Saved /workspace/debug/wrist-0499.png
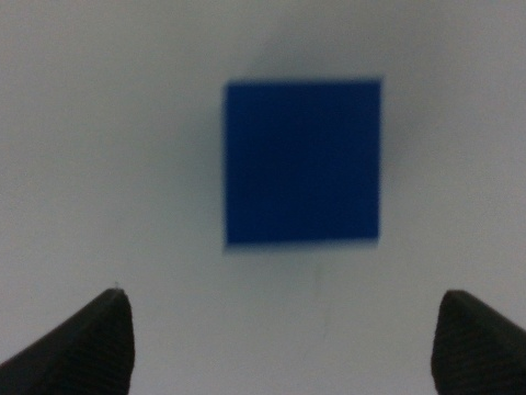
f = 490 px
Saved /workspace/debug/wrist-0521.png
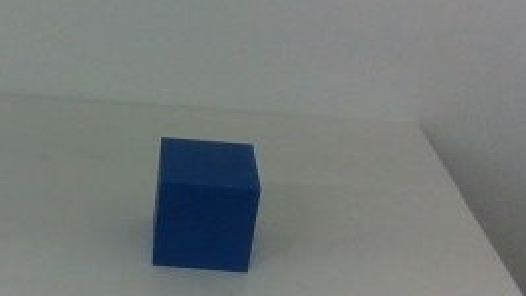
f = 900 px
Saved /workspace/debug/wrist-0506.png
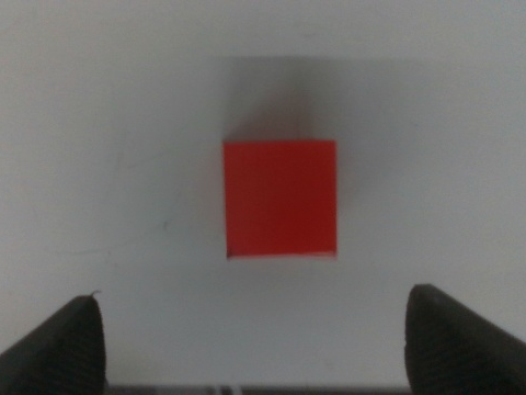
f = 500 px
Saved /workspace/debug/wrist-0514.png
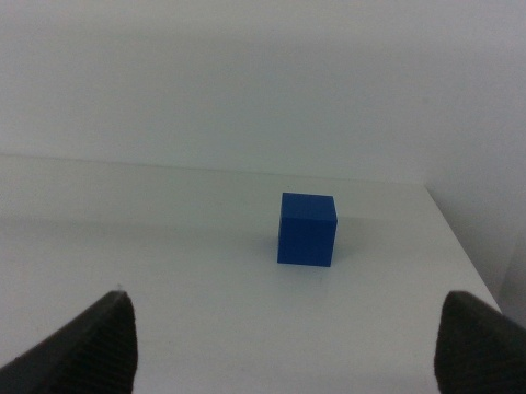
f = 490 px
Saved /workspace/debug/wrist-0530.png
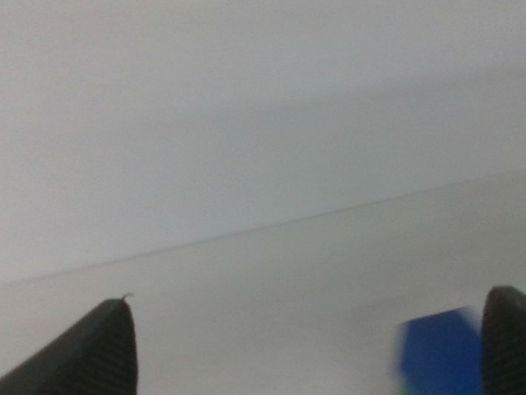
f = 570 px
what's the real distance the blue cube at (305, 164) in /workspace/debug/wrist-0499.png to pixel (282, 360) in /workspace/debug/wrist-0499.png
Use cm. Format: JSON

{"answer_cm": 9.8}

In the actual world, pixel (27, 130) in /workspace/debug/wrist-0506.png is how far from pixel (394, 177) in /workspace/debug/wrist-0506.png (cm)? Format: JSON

{"answer_cm": 18.8}

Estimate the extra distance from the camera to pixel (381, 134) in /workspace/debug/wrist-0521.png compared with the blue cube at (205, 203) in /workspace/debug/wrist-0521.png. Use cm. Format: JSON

{"answer_cm": 22.2}

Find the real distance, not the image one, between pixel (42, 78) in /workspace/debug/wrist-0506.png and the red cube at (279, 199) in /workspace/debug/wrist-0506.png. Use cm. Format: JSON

{"answer_cm": 13.5}

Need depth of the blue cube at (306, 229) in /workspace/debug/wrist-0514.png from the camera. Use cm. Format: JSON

{"answer_cm": 44.1}

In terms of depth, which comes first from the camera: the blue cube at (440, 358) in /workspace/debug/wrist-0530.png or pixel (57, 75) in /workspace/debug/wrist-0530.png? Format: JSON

{"answer": "blue cube at (440, 358) in /workspace/debug/wrist-0530.png"}

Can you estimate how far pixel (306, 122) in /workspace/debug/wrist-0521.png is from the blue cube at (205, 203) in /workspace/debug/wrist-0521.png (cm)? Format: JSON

{"answer_cm": 23.3}

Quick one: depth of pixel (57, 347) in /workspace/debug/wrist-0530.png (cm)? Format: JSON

{"answer_cm": 9.7}

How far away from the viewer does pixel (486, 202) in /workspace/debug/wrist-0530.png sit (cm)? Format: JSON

{"answer_cm": 79.7}

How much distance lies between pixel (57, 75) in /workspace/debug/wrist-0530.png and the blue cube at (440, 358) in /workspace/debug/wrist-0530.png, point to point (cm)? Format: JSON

{"answer_cm": 41.1}

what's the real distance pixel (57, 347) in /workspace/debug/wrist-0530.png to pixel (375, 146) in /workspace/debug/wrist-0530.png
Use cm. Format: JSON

{"answer_cm": 67.7}

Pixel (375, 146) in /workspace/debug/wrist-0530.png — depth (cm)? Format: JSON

{"answer_cm": 74.3}

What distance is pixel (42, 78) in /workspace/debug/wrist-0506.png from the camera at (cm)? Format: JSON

{"answer_cm": 24.1}

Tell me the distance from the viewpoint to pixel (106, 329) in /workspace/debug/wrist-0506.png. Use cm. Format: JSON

{"answer_cm": 26.1}

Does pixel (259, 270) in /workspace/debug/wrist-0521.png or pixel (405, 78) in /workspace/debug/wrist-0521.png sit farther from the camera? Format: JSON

{"answer": "pixel (405, 78) in /workspace/debug/wrist-0521.png"}

